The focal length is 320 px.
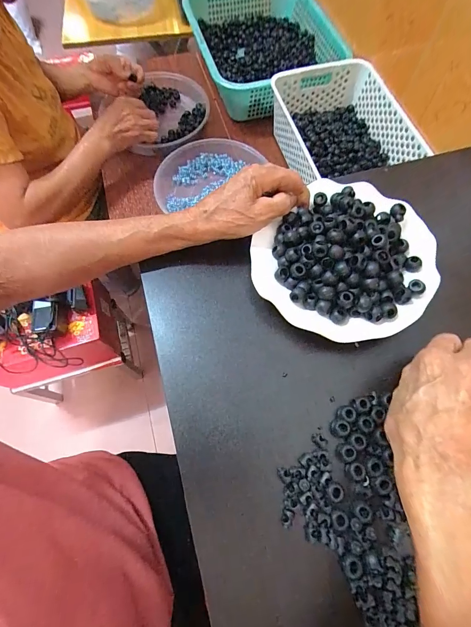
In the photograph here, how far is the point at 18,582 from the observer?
18.5 centimetres

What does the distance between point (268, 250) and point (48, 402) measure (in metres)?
0.968

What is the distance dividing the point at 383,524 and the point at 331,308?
7.04 inches

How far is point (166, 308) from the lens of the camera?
324 millimetres

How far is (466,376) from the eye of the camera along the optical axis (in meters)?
0.221

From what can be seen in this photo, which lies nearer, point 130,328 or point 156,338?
point 156,338

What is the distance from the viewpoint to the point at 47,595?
19.6cm

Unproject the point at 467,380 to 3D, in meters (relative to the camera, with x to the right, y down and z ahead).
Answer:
(0.158, 0.046, 0.220)

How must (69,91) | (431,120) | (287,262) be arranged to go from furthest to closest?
(69,91)
(431,120)
(287,262)

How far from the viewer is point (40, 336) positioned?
27.33 inches

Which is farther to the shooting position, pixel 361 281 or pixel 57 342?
pixel 57 342

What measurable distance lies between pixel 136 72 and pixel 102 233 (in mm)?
588

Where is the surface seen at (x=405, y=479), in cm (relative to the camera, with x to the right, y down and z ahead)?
(10.8, 10.5, 20.4)

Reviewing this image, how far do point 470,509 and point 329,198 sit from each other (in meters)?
0.294

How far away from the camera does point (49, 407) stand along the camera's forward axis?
0.997 meters

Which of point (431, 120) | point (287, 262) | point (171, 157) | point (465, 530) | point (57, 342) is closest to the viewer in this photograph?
point (465, 530)

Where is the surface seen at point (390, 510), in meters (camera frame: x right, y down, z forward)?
(0.122, 0.155, 0.254)

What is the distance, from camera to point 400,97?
575 mm

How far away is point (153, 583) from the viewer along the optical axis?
0.317 meters

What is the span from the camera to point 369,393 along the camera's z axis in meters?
0.292

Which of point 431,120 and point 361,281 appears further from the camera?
point 431,120

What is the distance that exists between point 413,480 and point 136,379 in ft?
3.223

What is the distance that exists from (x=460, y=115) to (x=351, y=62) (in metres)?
0.254
